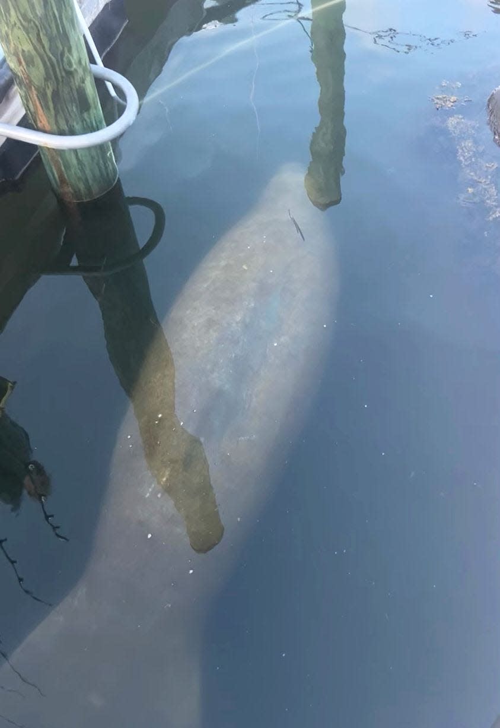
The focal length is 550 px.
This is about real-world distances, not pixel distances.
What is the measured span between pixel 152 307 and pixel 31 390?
1067mm

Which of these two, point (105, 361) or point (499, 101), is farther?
point (499, 101)

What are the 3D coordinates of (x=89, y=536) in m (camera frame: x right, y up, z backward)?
(-0.92, -0.99, -3.17)

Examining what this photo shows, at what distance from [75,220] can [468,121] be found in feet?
12.8

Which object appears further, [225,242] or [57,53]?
[225,242]

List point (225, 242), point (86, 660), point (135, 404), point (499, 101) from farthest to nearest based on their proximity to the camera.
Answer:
point (499, 101) → point (225, 242) → point (135, 404) → point (86, 660)

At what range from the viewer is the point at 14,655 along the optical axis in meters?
2.80

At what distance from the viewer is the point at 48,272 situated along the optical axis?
15.1ft

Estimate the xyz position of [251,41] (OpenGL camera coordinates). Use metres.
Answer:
(0.02, 3.78, -6.49)

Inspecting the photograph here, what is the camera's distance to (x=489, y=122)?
5.42 metres

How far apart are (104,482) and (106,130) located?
2.62 m

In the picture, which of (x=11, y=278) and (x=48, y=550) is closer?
(x=48, y=550)

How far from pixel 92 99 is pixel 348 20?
3958 millimetres

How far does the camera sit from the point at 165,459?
3273 millimetres

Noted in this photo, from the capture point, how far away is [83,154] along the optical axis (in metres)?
4.39

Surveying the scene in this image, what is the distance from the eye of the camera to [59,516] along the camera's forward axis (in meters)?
3.32

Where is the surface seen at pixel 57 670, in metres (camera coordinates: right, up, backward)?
(-0.97, -1.55, -2.79)

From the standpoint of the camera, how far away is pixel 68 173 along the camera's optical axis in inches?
176

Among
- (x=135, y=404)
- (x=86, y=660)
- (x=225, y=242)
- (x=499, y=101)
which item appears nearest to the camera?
(x=86, y=660)

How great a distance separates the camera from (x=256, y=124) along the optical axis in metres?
5.54

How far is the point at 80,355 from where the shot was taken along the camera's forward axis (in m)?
4.05

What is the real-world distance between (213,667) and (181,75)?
19.2ft

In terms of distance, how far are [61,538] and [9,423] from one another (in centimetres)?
97
